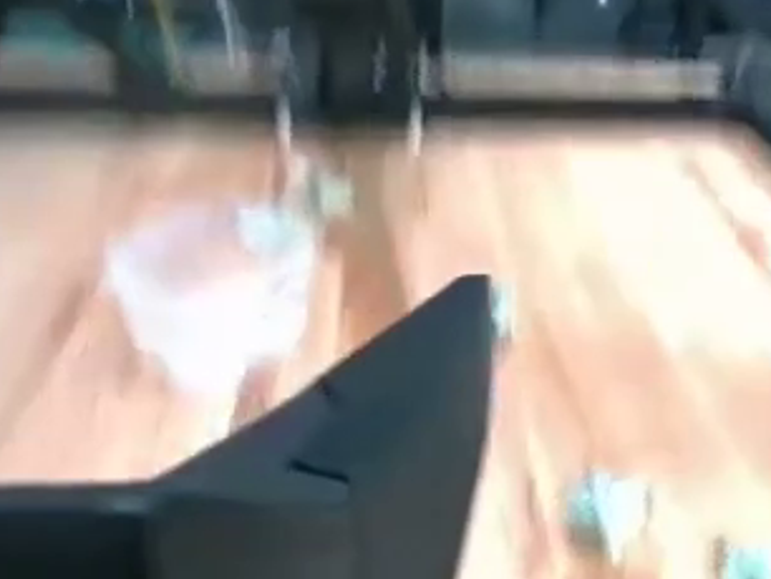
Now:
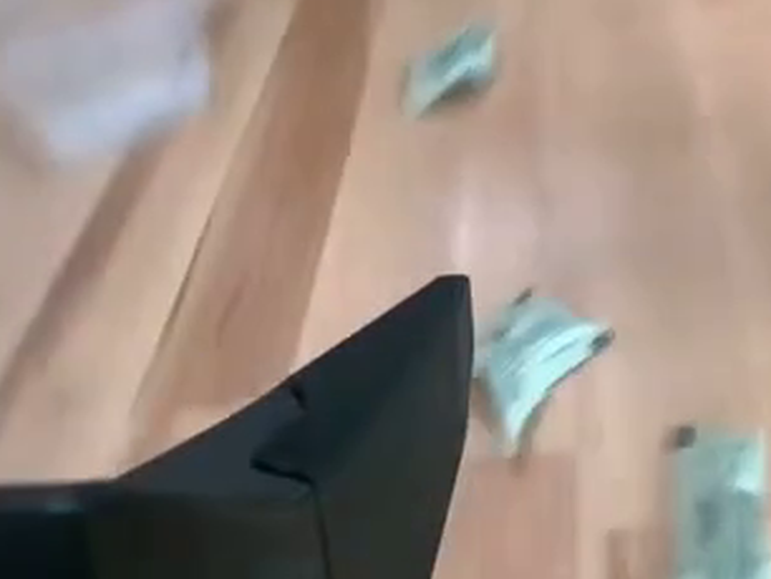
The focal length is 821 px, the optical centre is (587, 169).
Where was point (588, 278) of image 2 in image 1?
[627, 461]
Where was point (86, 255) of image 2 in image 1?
hidden
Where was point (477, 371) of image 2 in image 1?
[572, 525]
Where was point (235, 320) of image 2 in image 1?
hidden
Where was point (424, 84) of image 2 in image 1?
hidden
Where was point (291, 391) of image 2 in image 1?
on the gripper
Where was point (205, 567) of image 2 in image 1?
on the gripper
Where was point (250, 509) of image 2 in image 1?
on the gripper
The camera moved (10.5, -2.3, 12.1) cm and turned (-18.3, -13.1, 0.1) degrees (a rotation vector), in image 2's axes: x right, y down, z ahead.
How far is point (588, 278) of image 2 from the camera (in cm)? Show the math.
In image 1: (627, 461)
Lens distortion: small
Without the rotation = (627, 461) rotated by (18.3, 13.1, -0.1) degrees = (814, 191)
Parallax in x = 814 - 588 = 226 px
Pixels from centre = 814 - 587 = 227 px
Depth = (focal length * move right - pixels from centre * move ahead) / parallax = (821 * 10.5 - 227 * 12.1) / 226 = (8620.5 - 2746.7) / 226 = 5873.8 / 226 = 26.0 cm
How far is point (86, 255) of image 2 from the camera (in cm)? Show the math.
In image 1: hidden, so can't triangulate
Depth ≈ 26.8 cm
